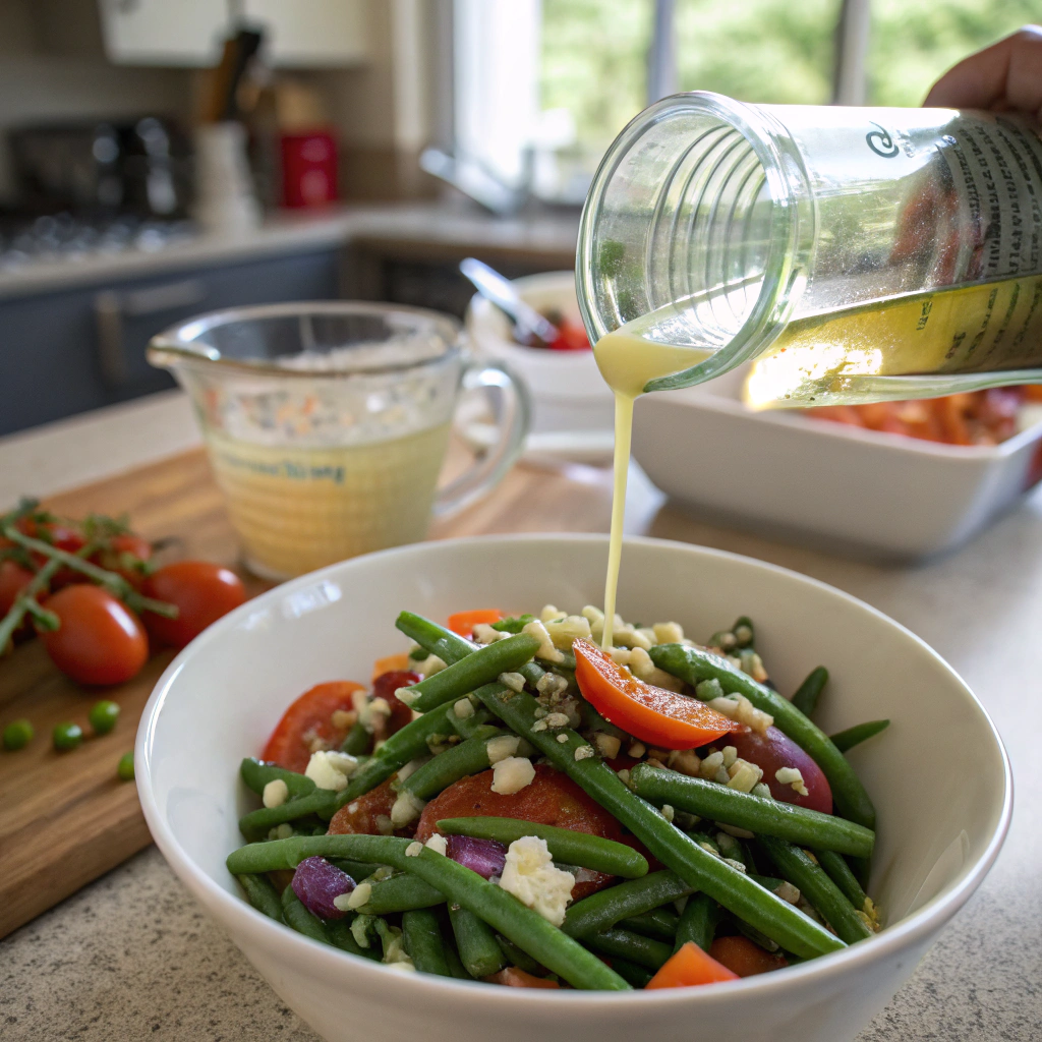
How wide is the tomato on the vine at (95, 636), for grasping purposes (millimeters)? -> 36 mm
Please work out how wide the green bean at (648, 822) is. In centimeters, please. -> 0.7 cm
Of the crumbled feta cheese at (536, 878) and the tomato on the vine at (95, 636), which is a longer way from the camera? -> The tomato on the vine
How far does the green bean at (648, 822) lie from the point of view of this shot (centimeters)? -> 36.0 cm
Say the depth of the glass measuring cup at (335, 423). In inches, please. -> 20.8 in
